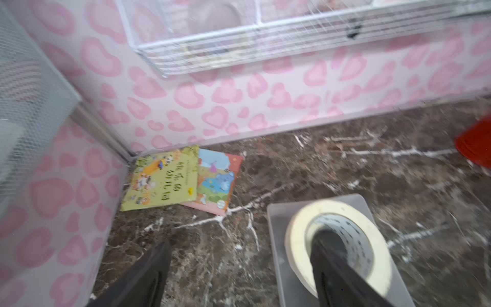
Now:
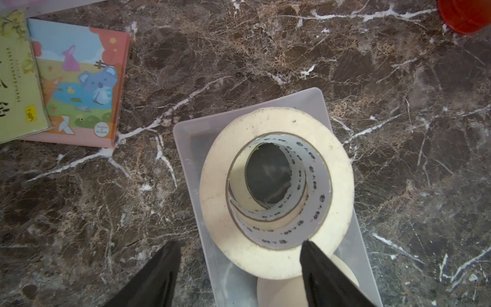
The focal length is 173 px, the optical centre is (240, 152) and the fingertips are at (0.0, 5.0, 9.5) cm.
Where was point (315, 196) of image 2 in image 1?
[364, 262]
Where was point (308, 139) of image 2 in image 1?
[353, 220]
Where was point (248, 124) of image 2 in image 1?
[315, 206]
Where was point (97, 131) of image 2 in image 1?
[218, 204]
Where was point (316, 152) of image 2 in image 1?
[359, 229]
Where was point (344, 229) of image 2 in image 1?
[386, 283]
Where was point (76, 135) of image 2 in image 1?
[207, 205]
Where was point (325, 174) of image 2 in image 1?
[368, 244]
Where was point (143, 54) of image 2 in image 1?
[247, 166]
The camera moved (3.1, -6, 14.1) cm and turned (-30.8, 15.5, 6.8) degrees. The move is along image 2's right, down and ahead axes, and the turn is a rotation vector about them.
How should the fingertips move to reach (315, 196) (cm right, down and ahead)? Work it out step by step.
Match in image 1: (364, 262)
Lens distortion: small, but non-square pixels can throw off triangulation
Depth by eye ≈ 14.9 cm
Right of the camera ≈ 6.5 cm
Down from the camera ≈ 3.6 cm
Offset = (right, down, depth) - fingertips = (6.5, 3.6, 14.9) - (0.0, 5.0, 9.5) = (6.5, -1.4, 5.4) cm
Would the fingertips close on that exact spot? no
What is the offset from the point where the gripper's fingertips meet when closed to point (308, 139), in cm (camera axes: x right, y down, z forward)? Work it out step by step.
Match in image 1: (353, 220)
Lens distortion: small, but non-square pixels can throw off triangulation
Depth by eye ≈ 13.2 cm
Right of the camera = (x - centre x) · depth / focal length = (308 - 240) · 13.2 / 173 = 5.2 cm
Down from the camera = (y - centre y) · depth / focal length = (139 - 152) · 13.2 / 173 = -1.0 cm
Offset = (right, down, depth) - fingertips = (5.2, -1.0, 13.2) - (0.0, 5.0, 9.5) = (5.2, -6.0, 3.7) cm
Would the fingertips close on that exact spot? no
